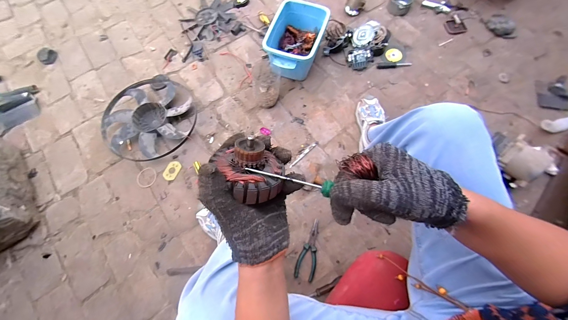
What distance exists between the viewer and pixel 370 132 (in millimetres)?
770

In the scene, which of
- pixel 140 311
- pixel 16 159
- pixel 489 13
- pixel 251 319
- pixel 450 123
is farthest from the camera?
pixel 489 13

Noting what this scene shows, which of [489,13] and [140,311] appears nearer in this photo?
[140,311]

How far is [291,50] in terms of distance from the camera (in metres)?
0.96

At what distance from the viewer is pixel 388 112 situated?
3.176ft

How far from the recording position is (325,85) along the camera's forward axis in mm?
988

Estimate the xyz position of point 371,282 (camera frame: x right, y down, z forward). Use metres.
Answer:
(0.204, 0.287, 0.567)

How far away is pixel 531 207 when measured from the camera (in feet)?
2.65

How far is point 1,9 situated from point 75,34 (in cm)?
42.5

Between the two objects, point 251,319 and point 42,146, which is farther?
point 42,146

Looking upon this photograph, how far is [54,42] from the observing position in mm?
1138

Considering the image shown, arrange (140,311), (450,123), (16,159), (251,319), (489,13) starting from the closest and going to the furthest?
1. (251,319)
2. (450,123)
3. (140,311)
4. (16,159)
5. (489,13)

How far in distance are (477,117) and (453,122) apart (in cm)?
4.1

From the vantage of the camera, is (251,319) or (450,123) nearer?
(251,319)

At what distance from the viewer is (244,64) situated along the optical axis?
3.415ft

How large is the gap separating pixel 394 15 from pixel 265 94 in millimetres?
721

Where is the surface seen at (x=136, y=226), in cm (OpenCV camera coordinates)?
(-51.1, 22.9, 84.1)

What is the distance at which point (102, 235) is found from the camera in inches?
32.66

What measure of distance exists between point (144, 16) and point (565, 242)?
153.5 cm

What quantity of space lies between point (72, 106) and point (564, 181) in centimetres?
182.4

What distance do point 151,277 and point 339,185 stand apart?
0.81m

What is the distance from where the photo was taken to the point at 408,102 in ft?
3.11

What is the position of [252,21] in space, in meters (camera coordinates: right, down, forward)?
(-0.143, -0.625, 1.098)
